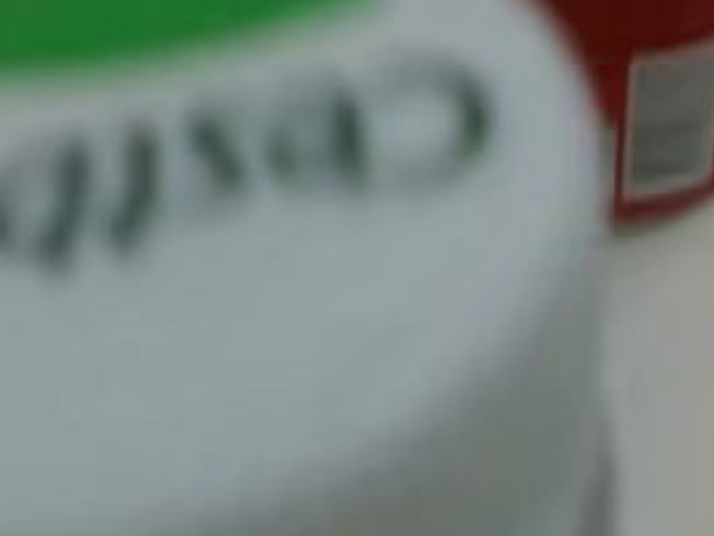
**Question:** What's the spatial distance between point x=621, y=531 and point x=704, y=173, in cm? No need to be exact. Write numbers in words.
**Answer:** Seven centimetres

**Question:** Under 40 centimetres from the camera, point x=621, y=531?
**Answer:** Yes

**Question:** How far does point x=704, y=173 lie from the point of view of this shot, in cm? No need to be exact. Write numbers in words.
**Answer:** Twenty-eight centimetres

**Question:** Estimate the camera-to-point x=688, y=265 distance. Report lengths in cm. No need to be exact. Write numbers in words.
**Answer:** Twenty-seven centimetres

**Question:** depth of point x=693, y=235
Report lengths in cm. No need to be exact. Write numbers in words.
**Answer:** Twenty-eight centimetres

